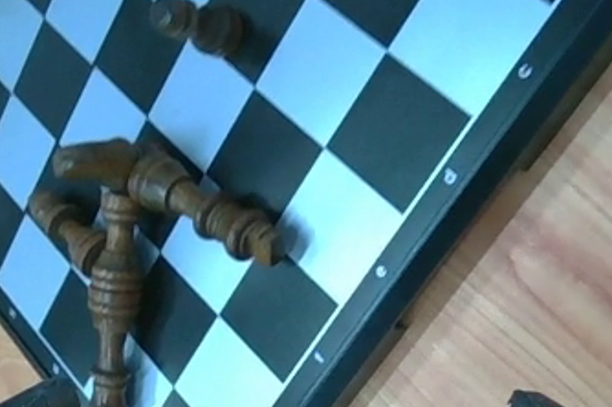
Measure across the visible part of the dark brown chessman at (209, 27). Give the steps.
Real size ≈ 2.8 cm
Edges: (151, 15), (244, 35)
Apparent size = √((244 − 151)² + (35 − 15)²) = 95 px
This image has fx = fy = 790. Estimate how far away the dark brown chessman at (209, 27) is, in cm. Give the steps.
Depth = focal length × real size / apparent size = 790 × 2.8 / 95 = 23.3 cm
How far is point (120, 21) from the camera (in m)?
0.27
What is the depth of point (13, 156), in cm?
30.2
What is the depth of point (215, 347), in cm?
25.1
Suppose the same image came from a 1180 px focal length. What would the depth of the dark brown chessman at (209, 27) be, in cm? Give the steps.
Depth = focal length × real size / apparent size = 1180 × 2.8 / 95 = 34.8 cm
